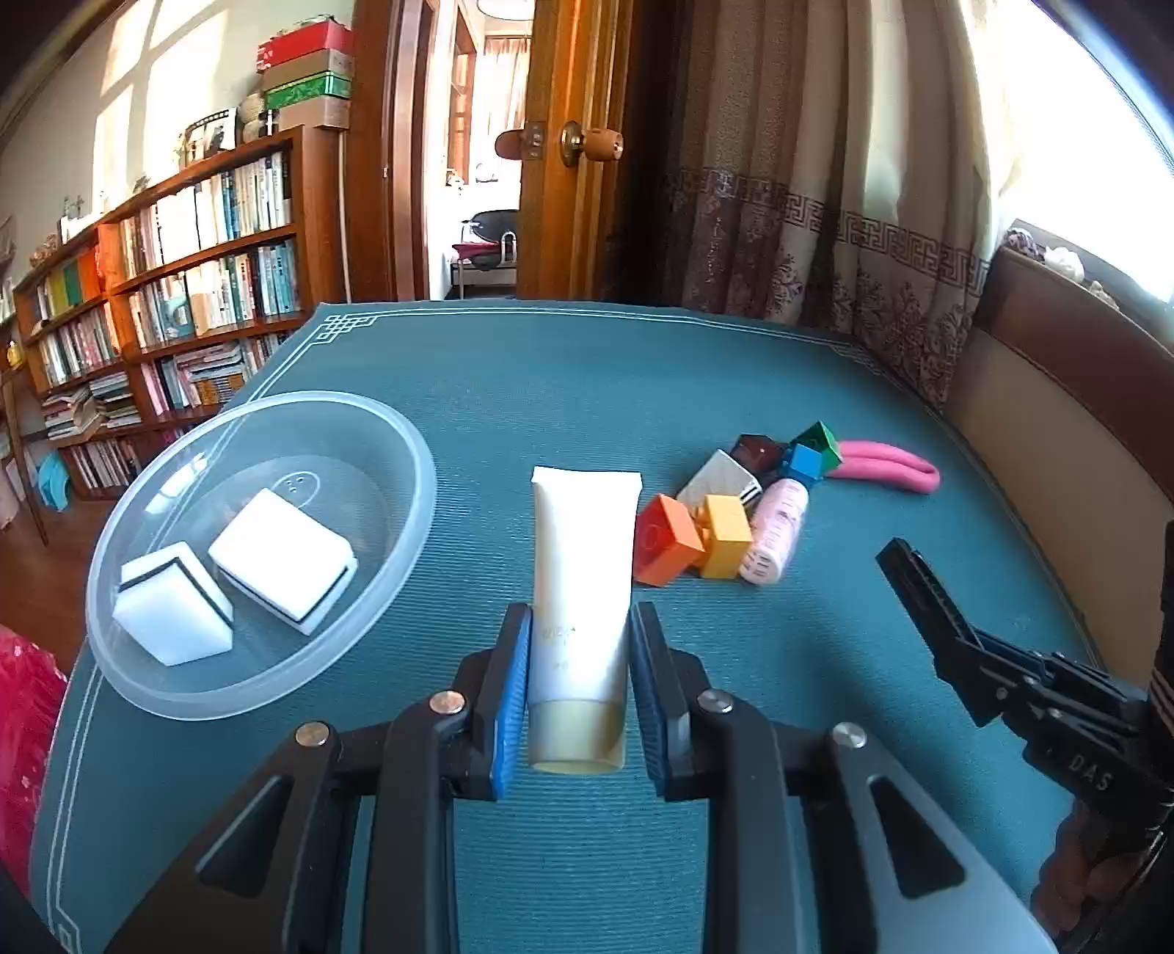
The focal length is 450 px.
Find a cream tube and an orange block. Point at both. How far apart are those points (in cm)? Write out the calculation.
Cream tube: at (585, 514), depth ~ 12.1 cm
Orange block: at (666, 534), depth ~ 20.1 cm
Difference across the image ~ 4.0 cm
Depth difference = 20.1 - 12.1 = 8.0 cm
Total distance = sqrt(difference across the image**2 + depth difference**2) = sqrt(4.0**2 + 8.0**2) = 8.9 cm
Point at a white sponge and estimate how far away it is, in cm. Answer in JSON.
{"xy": [275, 551], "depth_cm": 16.7}
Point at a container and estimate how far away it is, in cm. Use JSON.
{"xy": [348, 459], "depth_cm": 25.8}
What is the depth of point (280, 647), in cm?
16.5
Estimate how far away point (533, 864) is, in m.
0.12
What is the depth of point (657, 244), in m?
0.82
